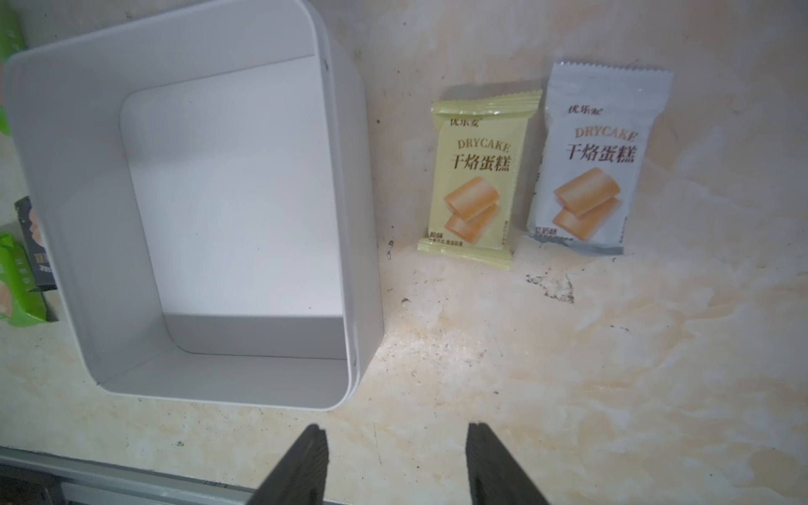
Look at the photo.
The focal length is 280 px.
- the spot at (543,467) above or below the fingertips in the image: Below.
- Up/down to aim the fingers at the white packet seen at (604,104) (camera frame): Up.
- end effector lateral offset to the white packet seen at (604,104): Right: 0.10 metres.
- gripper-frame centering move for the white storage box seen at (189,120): Left: 0.14 metres, up: 0.08 metres.
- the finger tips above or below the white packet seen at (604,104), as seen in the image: Below.
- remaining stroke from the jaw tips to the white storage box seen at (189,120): 0.14 metres.
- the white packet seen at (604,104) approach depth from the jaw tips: 0.09 metres.
